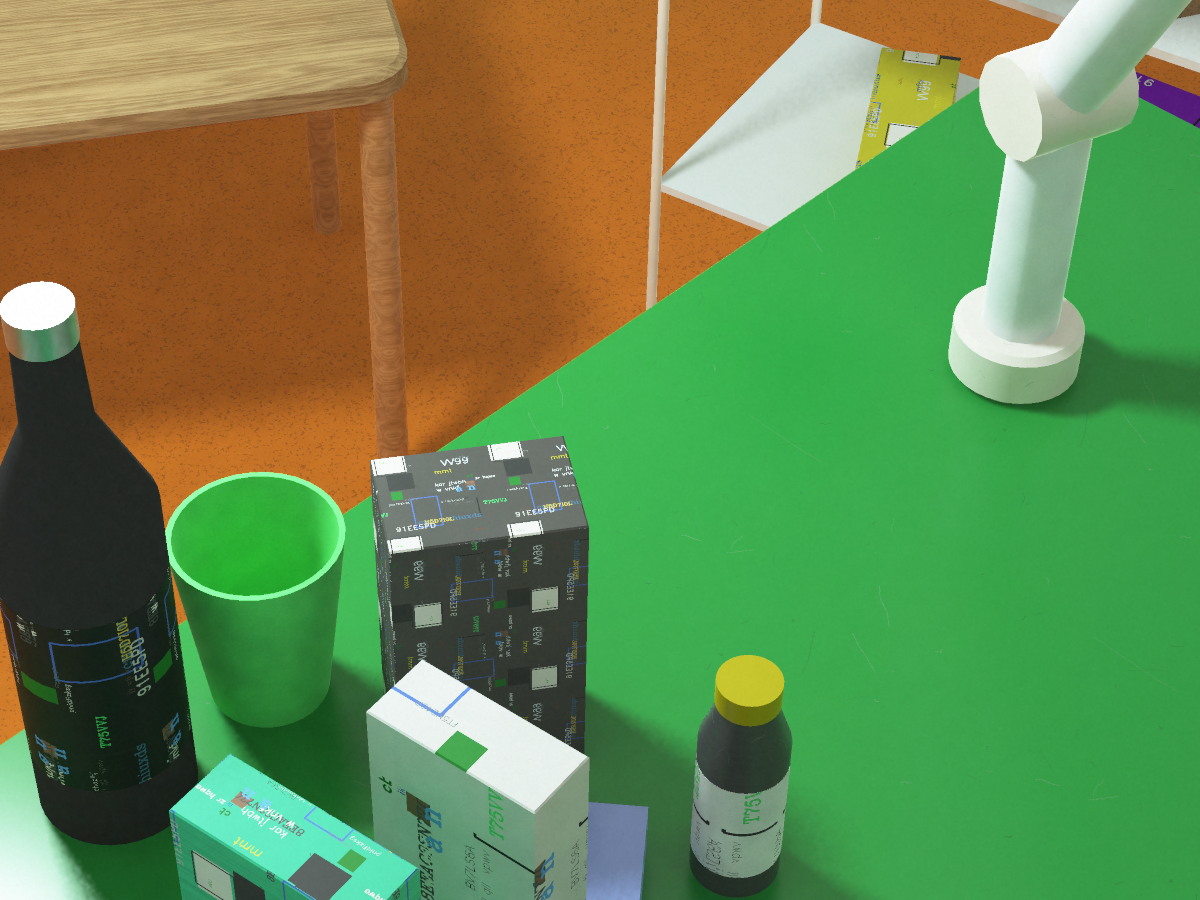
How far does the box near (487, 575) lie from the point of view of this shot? About 116.8 cm.
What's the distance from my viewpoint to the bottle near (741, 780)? About 116.1 cm.
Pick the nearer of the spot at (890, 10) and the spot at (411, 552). The spot at (411, 552).
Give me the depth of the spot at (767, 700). About 113.9 cm.
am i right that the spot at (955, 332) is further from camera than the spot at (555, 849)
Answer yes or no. Yes.
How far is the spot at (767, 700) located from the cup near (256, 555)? About 29.3 cm.
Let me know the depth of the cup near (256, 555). About 129.5 cm.
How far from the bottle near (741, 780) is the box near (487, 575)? About 14.4 cm.
